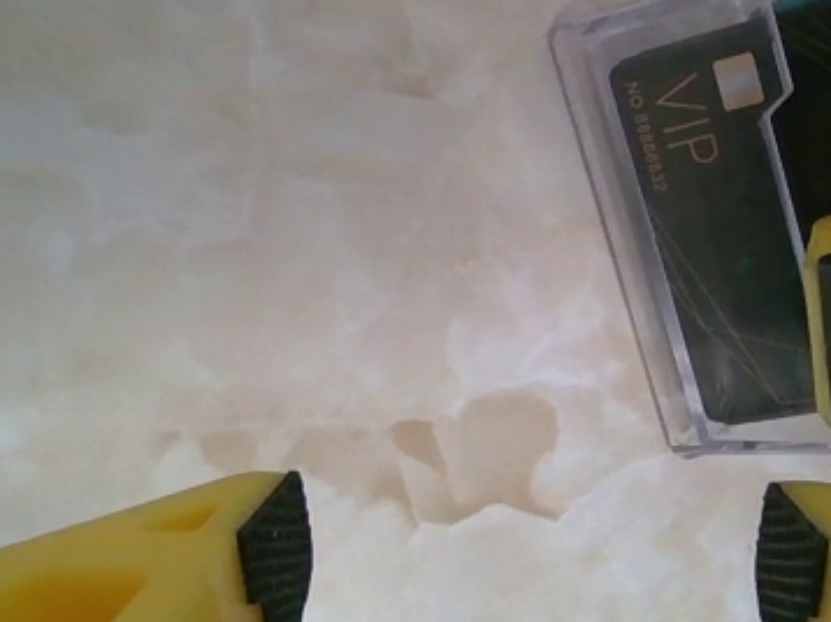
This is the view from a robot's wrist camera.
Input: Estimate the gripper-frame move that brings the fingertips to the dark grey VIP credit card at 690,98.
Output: right by 1.3 inches / up by 0.2 inches / forward by 4.4 inches
